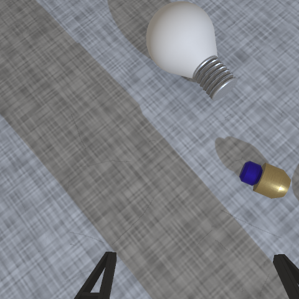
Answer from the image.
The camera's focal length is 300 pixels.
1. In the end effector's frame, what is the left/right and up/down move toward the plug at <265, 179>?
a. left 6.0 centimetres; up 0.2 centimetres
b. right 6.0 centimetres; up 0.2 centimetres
b
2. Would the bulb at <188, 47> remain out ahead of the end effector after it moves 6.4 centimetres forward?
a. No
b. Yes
b
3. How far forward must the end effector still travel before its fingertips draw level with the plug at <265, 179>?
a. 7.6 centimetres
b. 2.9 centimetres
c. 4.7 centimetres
a
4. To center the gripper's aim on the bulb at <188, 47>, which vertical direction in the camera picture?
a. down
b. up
b
